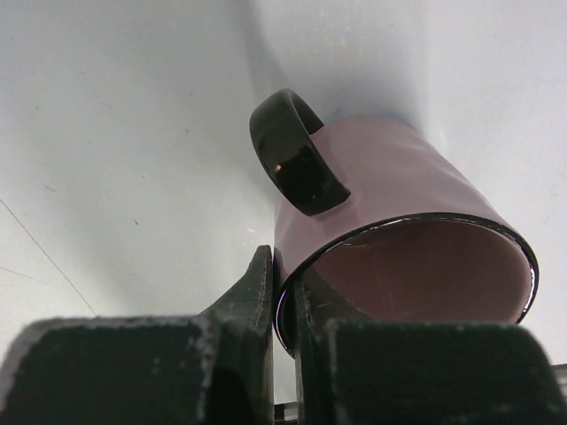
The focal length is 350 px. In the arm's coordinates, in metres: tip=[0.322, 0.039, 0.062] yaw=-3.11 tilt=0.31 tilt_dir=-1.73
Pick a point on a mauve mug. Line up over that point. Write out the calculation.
Mauve mug: at (455, 260)
Spot straight below the gripper: (280, 197)
Offset right in the image: about 0.074 m
Offset up in the image: about -0.004 m
Image right, in the arm's axes = (cos(yaw), sin(yaw)) = (cos(-3.11), sin(-3.11)) = (-1.000, -0.032)
Image up, in the arm's axes = (-sin(yaw), cos(yaw)) = (0.032, -1.000)
Move = offset right * image right + offset up * image up = 0.074 * (-1.000, -0.032) + (-0.004) * (0.032, -1.000) = (-0.074, 0.002) m
New position = tip + move = (0.322, 0.039) + (-0.074, 0.002) = (0.248, 0.041) m
Distance to move = sqrt((-0.074)^2 + 0.002^2) = 0.074 m
Lined up before the move (within 0.02 m)? 0.074 >= 0.02, so no
